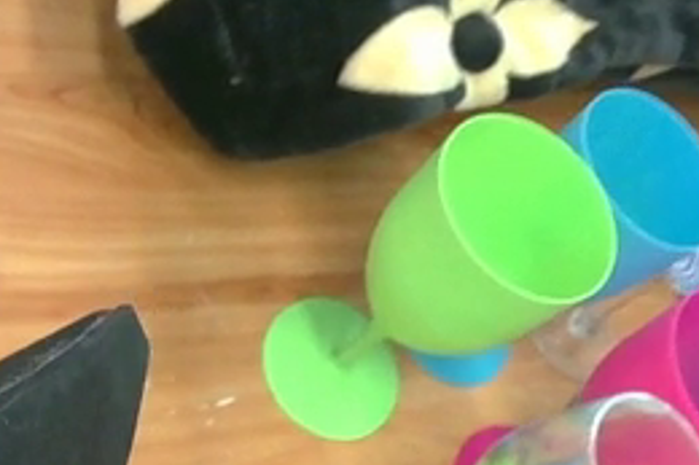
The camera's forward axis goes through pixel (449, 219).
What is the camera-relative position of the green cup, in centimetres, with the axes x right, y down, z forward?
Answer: (1.8, -0.4, 45.1)
